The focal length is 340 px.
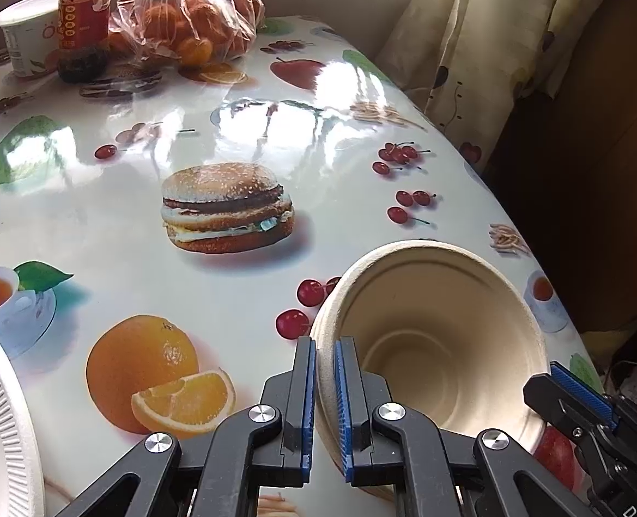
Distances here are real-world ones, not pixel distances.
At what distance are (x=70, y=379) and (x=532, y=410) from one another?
0.242 meters

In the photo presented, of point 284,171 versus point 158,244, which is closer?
point 158,244

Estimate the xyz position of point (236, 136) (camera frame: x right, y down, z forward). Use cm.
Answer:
(-7.1, -10.5, 27.0)

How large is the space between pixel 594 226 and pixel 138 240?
983mm

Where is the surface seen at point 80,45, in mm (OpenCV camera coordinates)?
(-242, -217, 222)

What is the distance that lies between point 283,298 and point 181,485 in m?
0.142

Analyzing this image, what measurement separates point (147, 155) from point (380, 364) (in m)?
0.223

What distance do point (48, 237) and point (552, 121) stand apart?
3.492ft

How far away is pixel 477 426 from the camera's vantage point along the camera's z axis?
153 millimetres

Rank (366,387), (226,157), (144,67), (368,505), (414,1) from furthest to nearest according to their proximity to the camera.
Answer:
(414,1) > (144,67) > (226,157) > (368,505) > (366,387)

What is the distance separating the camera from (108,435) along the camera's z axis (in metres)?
0.126

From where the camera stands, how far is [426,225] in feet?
0.922

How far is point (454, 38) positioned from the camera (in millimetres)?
422

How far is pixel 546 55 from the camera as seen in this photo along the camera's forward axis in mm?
608

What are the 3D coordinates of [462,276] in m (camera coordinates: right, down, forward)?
(0.079, 0.010, 0.171)

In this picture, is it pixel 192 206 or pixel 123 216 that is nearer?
pixel 123 216

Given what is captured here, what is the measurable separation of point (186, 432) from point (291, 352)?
74 mm

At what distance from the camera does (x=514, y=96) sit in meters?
0.450

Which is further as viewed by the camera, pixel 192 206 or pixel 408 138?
pixel 408 138

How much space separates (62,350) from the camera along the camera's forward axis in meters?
0.138

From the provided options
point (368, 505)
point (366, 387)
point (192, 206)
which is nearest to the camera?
point (366, 387)

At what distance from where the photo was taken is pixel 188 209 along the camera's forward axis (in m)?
0.213

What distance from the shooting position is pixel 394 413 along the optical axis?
0.258 feet
